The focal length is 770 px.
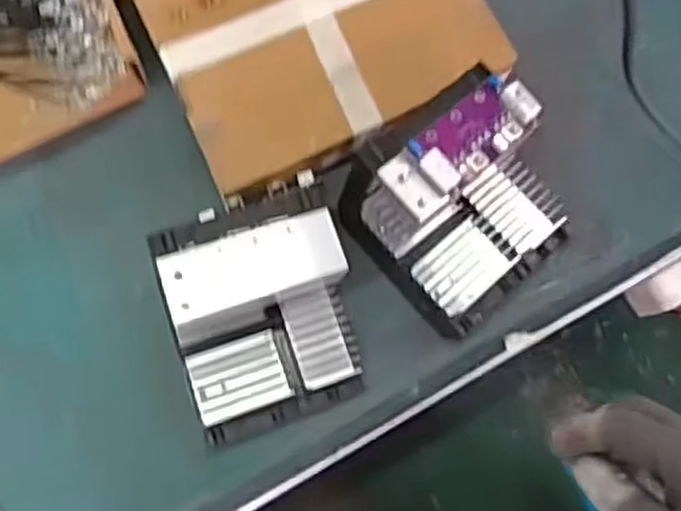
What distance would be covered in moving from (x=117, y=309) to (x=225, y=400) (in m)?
0.10

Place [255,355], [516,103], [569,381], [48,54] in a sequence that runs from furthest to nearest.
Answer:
1. [569,381]
2. [48,54]
3. [255,355]
4. [516,103]

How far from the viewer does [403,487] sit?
1.25 meters

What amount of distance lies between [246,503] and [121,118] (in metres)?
0.27

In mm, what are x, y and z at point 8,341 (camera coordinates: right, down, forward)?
(-219, 55, 519)

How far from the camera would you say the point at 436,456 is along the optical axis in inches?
49.37

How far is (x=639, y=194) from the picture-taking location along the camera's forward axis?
1.771 feet

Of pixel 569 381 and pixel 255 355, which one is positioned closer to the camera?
pixel 255 355

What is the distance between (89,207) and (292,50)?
17.8 cm

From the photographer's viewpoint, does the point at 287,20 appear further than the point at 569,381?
No

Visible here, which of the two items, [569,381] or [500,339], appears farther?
[569,381]

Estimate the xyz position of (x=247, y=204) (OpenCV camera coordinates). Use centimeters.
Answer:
(-6.0, -3.4, 49.4)

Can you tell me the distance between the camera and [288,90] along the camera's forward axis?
0.49 metres

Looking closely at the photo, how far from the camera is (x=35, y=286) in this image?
52.4 cm

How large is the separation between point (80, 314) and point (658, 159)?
1.353 ft

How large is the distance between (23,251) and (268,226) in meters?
0.20

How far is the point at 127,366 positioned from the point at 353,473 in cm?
80.8

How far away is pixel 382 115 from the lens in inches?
19.06

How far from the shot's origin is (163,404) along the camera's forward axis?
500mm

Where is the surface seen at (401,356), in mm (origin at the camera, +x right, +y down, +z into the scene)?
(39, 64, 512)

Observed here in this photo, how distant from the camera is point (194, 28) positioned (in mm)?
496

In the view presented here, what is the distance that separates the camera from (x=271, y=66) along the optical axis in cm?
49.0

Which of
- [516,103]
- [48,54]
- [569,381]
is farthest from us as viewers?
[569,381]
